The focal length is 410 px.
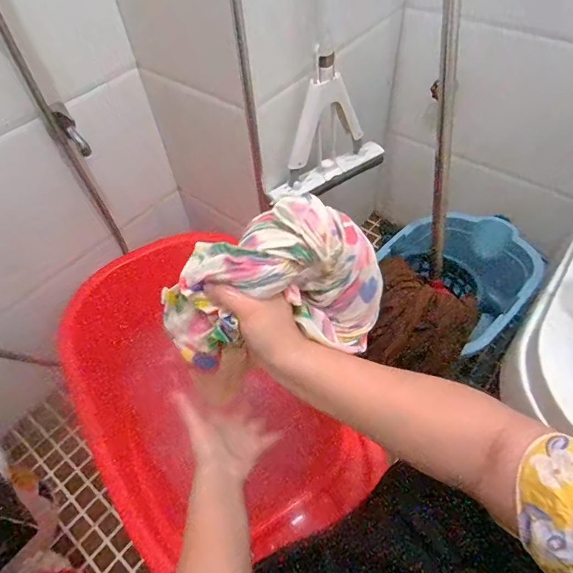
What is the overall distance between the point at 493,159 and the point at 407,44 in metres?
0.35

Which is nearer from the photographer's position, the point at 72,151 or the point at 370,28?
the point at 72,151

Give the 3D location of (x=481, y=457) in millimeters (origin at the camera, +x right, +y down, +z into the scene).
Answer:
(172, 151, 356)

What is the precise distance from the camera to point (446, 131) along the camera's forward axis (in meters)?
0.68

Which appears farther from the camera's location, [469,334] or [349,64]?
[349,64]

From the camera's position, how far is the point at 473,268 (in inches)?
32.06

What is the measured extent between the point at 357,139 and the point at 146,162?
1.573ft

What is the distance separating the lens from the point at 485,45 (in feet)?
2.91

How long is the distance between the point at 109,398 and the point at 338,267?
639mm

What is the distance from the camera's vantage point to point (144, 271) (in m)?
0.93

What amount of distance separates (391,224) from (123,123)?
827 mm

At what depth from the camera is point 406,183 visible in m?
1.18

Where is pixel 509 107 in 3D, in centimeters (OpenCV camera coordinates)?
(50.7, -40.6, 93.9)

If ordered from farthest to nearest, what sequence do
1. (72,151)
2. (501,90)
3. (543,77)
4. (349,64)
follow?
(349,64), (501,90), (543,77), (72,151)

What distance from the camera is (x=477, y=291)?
2.629 ft

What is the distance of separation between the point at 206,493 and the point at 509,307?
654 millimetres

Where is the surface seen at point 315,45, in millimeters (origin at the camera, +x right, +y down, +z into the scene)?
(46, -386, 663)

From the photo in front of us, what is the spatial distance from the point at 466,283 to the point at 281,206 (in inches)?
22.32

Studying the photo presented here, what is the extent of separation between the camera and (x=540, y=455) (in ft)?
1.00

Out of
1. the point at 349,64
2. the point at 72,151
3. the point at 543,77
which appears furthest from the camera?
the point at 349,64

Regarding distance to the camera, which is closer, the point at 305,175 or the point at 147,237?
the point at 305,175

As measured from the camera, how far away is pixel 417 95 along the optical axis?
101.5cm

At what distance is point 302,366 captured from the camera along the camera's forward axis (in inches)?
15.52
